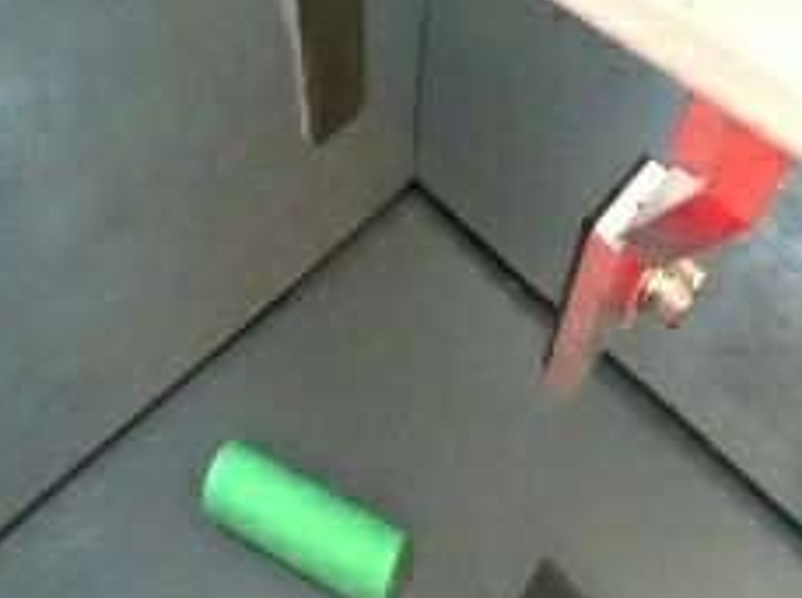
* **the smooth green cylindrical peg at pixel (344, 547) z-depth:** 25.8 centimetres.
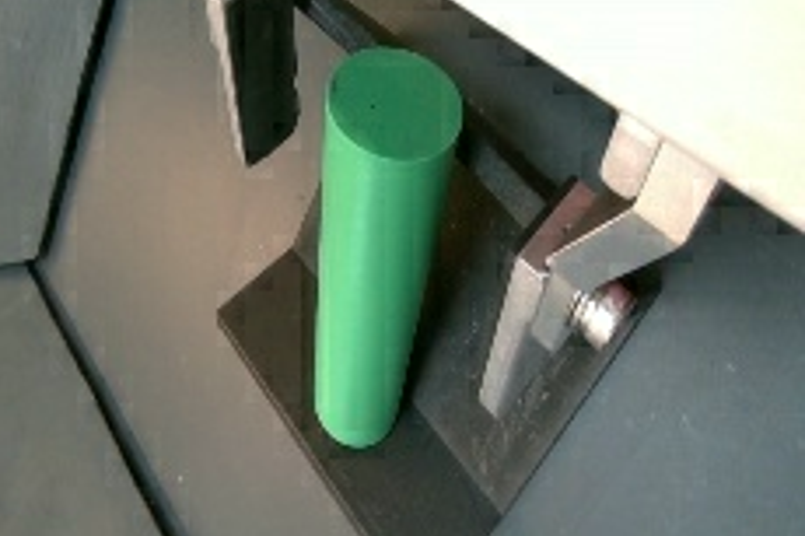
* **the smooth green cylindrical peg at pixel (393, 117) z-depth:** 12.5 centimetres.
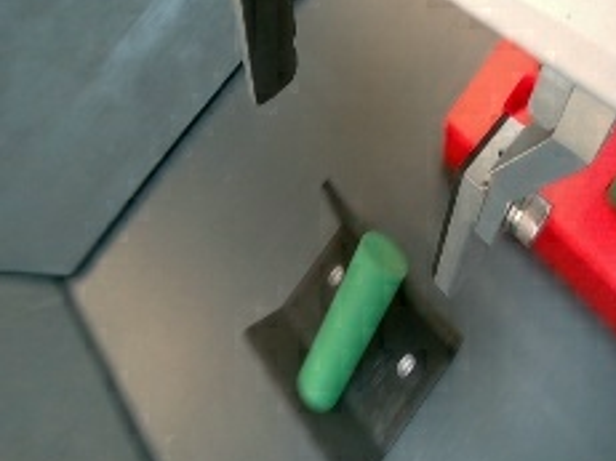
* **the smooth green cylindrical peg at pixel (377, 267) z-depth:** 25.1 centimetres.
